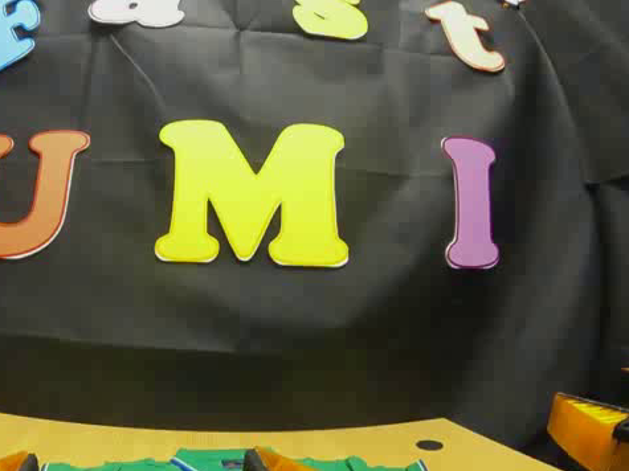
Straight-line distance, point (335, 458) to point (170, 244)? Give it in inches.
19.8 in
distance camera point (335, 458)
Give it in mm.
605 mm
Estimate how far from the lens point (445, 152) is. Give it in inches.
33.8 in
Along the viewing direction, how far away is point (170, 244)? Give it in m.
0.706 m
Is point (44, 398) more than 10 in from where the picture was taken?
Yes
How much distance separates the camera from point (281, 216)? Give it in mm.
770 mm
